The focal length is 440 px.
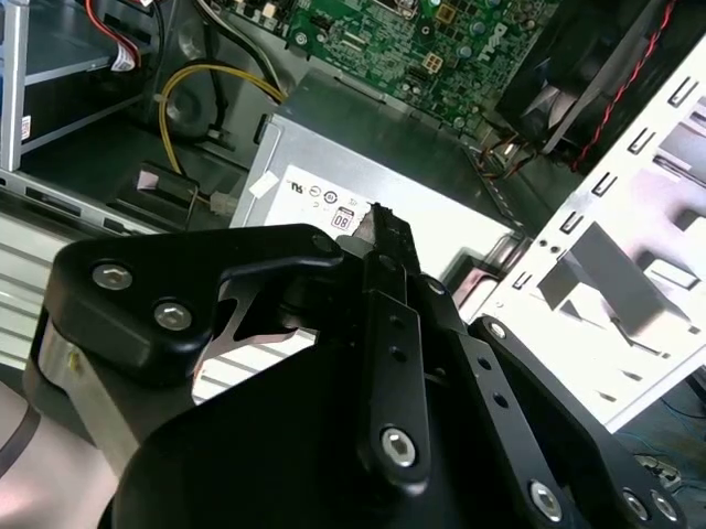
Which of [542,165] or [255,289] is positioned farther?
[542,165]

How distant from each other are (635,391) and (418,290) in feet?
1.677

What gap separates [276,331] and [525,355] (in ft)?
0.213

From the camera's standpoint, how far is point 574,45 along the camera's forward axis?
215 millimetres

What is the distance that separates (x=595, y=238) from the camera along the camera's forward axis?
13.94 inches

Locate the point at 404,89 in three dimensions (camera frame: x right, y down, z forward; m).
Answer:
(0.038, -0.124, 0.316)

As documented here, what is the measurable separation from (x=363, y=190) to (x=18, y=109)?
0.164 m

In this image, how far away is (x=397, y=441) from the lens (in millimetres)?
66

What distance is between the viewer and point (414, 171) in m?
0.224

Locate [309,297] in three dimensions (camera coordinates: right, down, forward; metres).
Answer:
(-0.011, 0.009, 0.114)

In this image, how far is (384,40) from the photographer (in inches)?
12.08

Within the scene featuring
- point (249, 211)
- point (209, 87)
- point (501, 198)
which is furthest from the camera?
point (209, 87)

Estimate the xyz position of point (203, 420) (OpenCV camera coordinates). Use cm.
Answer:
(-2.2, 2.4, 6.5)

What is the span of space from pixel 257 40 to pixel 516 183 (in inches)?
8.28

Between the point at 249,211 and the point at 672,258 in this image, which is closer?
the point at 249,211

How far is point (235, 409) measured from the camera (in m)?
0.069

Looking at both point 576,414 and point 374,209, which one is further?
point 374,209

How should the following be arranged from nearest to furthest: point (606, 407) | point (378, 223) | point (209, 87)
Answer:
point (378, 223), point (209, 87), point (606, 407)

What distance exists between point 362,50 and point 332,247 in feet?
0.791

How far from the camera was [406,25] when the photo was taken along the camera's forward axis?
0.987 ft

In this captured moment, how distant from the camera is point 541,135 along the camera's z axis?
0.223 m

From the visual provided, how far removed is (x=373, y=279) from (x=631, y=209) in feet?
1.166

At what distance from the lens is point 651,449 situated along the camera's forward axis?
6.110 ft
